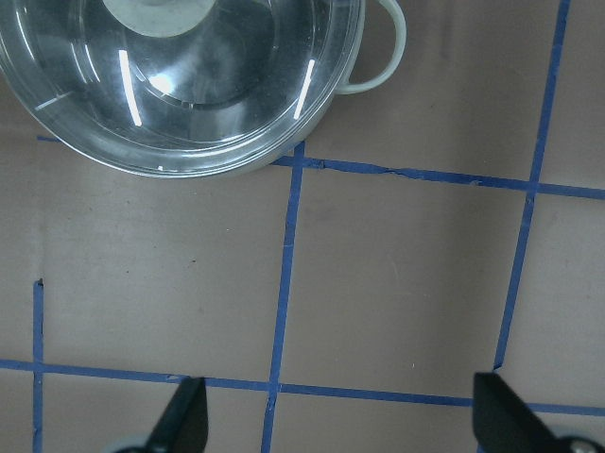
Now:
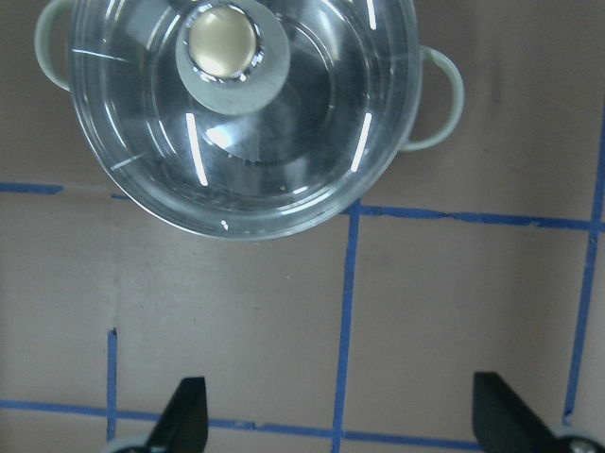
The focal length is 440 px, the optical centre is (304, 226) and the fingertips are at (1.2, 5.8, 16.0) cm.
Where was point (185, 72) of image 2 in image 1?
out of view
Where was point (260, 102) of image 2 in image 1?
[187, 25]
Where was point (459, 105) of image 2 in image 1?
[401, 47]
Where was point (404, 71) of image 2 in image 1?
[345, 5]
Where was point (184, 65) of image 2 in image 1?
out of view
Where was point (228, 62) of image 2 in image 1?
out of view
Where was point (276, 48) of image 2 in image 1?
out of view
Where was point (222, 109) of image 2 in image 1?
[145, 31]
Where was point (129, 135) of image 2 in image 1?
[49, 61]
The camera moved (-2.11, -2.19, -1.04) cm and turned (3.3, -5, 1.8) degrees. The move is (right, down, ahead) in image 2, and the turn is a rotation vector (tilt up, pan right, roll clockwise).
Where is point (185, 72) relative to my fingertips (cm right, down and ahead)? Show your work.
Match in image 1: out of view, so can't triangulate
Depth ≈ 26.5 cm
Right of the camera = (x − centre x) × depth ÷ focal length = (185 − 304) × 26.5 ÷ 440 = -7.2 cm
Down from the camera = (y − centre y) × depth ÷ focal length = (72 − 226) × 26.5 ÷ 440 = -9.3 cm
Offset = (right, down, depth) − fingertips = (-7.2, -9.3, 26.5) − (1.2, 5.8, 16.0) = (-8.4, -15.1, 10.5) cm
Between the fingers? no
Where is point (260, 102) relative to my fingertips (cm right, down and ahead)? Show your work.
Match in image 1: (187, 25)
Lens distortion: small
Without the rotation = (187, 25) rotated by (-3.3, 5, -1.8) degrees = (224, 61)
Shift in y = 61 − 102 = -41 px
Pixels from centre = 61 − 226 = -165 px
Depth = (focal length × move down − pixels from centre × move ahead) ÷ shift = (440 × (-2.19) − (-165) × (-1.04)) ÷ (-41) = (-963.6 − 171.6) ÷ (-41) = -1135.2 ÷ (-41) = 27.7 cm
Right of the camera = (x − centre x) × depth ÷ focal length = (260 − 304) × 27.7 ÷ 440 = -2.8 cm
Down from the camera = (y − centre y) × depth ÷ focal length = (102 − 226) × 27.7 ÷ 440 = -7.8 cm
Offset = (right, down, depth) − fingertips = (-2.8, -7.8, 27.7) − (1.2, 5.8, 16.0) = (-4.0, -13.6, 11.7) cm
Between the fingers? no
